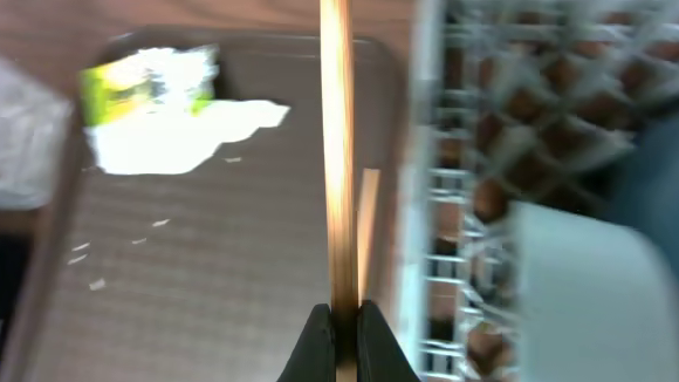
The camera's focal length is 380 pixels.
Operator: At what distance from the camera does the thin wooden chopstick at (337, 138) appear? Measure in cm.
Robot: roughly 8.8 centimeters
Operator: Roughly how far is the thin wooden chopstick at (337, 138) from the spot at (522, 95) in the actual scene? Measure in cm.
Robot: roughly 27.2 centimeters
Operator: Is the spot at (36, 251) less than 80 centimeters out from the lens?
Robot: yes
Operator: Can you tell how far the spot at (522, 95) is from the camera? Measure in cm.
Robot: roughly 30.5 centimeters
Operator: What distance is the spot at (226, 359) from the camera at? Measure in cm.
Robot: roughly 30.5 centimeters
Operator: How far does the spot at (338, 185) sit from the spot at (36, 251)? Measure in cm.
Robot: roughly 38.4 centimeters
Operator: In this picture, how far from the camera is the spot at (61, 379)? Measure in cm.
Robot: roughly 32.2 centimeters
Operator: How far into the scene is the spot at (26, 6), counting from the camera? Measure in cm.
Robot: roughly 42.0 centimeters
